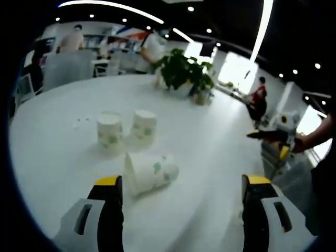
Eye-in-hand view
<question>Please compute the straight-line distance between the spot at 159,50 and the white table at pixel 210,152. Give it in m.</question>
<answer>It's about 1.37 m.</answer>
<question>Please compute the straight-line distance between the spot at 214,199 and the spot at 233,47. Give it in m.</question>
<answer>It's about 5.39 m.</answer>
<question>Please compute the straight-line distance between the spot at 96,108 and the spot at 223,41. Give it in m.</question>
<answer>It's about 5.11 m.</answer>
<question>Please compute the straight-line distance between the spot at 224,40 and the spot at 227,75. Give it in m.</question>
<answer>It's about 1.67 m.</answer>
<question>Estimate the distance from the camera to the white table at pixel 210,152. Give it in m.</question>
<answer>Roughly 0.33 m from the viewpoint.</answer>
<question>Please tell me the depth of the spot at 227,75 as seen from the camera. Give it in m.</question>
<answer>I'd estimate 4.33 m.</answer>
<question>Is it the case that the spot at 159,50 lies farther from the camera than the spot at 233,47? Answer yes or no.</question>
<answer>no</answer>
